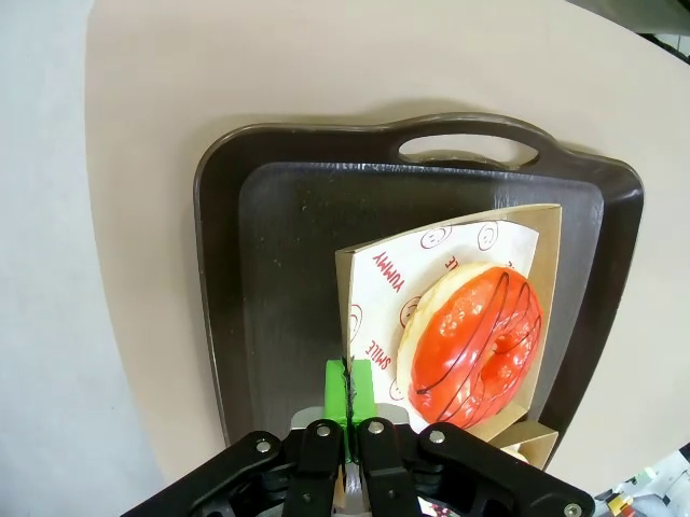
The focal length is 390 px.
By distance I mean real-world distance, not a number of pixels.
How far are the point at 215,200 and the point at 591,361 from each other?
11.74 inches

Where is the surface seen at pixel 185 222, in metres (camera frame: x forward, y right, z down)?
(0.202, -0.087, -0.023)

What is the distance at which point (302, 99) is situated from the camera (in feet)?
0.62

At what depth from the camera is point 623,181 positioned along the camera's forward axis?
218 mm

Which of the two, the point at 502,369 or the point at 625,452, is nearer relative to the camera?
the point at 502,369

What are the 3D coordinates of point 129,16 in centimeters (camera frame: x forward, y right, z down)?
(15.6, -11.5, -13.2)

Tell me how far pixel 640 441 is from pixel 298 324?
0.53 m

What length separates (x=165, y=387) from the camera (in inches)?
9.36

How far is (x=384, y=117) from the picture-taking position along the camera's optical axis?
200 mm

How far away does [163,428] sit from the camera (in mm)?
250

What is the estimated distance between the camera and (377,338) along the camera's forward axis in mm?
156

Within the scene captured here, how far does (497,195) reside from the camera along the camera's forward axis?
0.734 ft

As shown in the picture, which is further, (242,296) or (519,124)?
(242,296)

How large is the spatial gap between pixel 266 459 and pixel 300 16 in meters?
0.20

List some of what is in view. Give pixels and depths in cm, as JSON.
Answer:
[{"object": "red donut", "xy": [475, 344], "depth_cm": 16.3}]

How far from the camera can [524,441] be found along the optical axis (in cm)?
27.9

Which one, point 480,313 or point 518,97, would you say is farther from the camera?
point 518,97

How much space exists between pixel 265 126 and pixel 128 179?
0.09 metres
